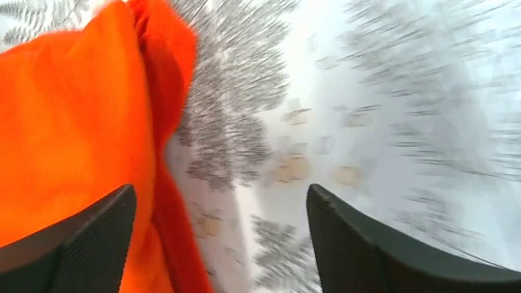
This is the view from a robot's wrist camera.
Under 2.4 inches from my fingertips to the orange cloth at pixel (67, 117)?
no
